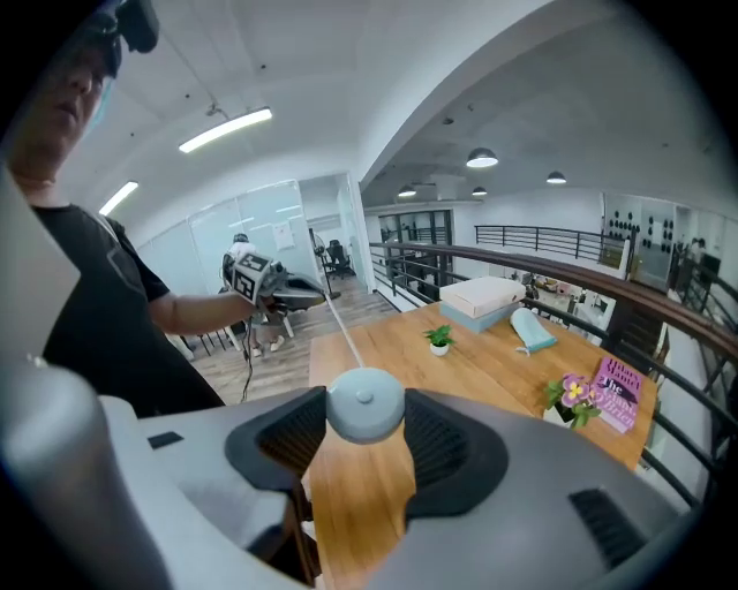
[request] Does the camera see the surface at [382, 349] at a greater distance than the surface at [311, 418]? (Y/N)
[reply] Y.
[request] How far off is the round case @ [366, 405] from whoever took this picture? No need to be exact. Tell me briefly.
[reply] I'd estimate 10 centimeters.
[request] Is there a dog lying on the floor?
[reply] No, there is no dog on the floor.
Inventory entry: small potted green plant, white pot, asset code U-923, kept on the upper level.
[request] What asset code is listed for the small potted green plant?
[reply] The asset code listed for it is U-923.
[request] what is distance between the surface at [519, 201] and the round case @ [366, 405]
No need to be exact. Tell me briefly.
[reply] The distance is about 754 centimeters.
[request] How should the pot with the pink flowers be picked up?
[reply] By its pot, gently, keeping it upright
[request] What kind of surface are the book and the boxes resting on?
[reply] A wooden table
